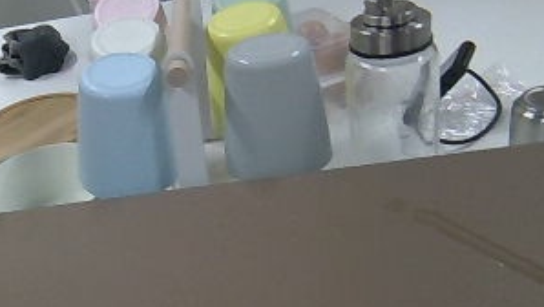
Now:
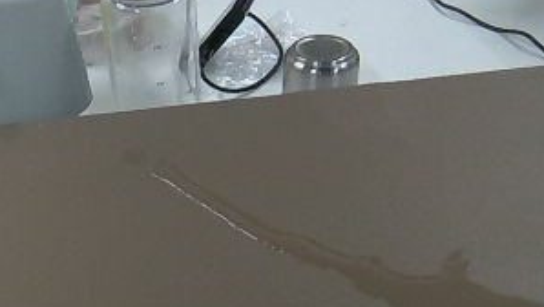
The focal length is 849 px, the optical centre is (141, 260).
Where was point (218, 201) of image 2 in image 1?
[487, 245]
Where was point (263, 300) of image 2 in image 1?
out of view
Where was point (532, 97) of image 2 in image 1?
out of view
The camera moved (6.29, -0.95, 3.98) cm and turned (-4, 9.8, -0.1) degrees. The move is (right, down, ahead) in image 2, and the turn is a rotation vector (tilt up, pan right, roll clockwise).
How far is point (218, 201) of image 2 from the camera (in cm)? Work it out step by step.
In image 1: (487, 245)
Lens distortion: small
Corrected for the turn = (487, 245) rotated by (4, -9.8, 0.1) degrees = (328, 188)
Parallax in x = 328 − 218 = 110 px
Pixels from centre = 328 − 141 = 187 px
Depth = (focal length × move right − pixels from centre × move ahead) ÷ parallax = (849 × 6.29 − 187 × 3.98) ÷ 110 = (5340.21 − 744.26) ÷ 110 = 4595.95 ÷ 110 = 41.8 cm
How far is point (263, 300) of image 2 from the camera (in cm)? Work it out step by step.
In image 1: out of view, so can't triangulate
Estimated depth ≈ 35.8 cm
